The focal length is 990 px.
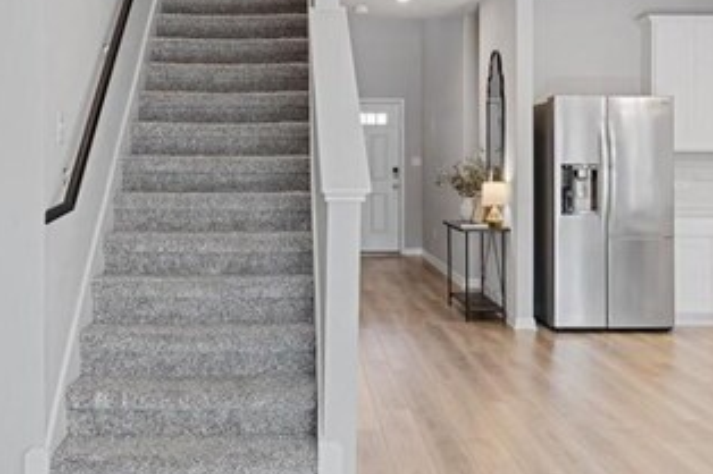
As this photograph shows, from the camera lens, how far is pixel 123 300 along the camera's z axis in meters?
4.35

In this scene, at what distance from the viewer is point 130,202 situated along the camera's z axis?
4.82 metres

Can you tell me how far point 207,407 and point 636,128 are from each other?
465cm

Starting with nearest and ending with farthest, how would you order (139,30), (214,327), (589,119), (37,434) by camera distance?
1. (37,434)
2. (214,327)
3. (139,30)
4. (589,119)

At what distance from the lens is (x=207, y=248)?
4570 mm

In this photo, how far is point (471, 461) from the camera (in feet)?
14.2

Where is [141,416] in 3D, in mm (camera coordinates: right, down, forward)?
(-841, 698, 3910)

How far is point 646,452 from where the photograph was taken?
14.8 ft

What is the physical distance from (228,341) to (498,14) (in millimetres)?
4838

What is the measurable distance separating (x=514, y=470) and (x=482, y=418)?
0.79m

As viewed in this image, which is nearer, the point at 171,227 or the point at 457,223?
the point at 171,227

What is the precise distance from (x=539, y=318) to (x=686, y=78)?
7.30 feet

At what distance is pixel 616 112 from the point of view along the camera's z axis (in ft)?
24.2

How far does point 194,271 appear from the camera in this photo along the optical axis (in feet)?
15.0

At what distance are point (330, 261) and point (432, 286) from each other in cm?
610

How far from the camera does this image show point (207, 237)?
4.67 m

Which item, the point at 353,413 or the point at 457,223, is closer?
the point at 353,413

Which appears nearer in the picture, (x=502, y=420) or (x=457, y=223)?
(x=502, y=420)

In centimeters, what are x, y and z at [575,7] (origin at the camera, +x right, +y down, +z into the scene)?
(180, -189, 810)

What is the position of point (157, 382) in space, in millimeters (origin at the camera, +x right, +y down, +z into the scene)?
(-816, 592, 4086)

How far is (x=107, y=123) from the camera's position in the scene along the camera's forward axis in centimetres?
466

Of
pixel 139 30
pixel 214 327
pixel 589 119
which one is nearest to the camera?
pixel 214 327

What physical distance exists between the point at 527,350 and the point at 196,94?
9.33ft
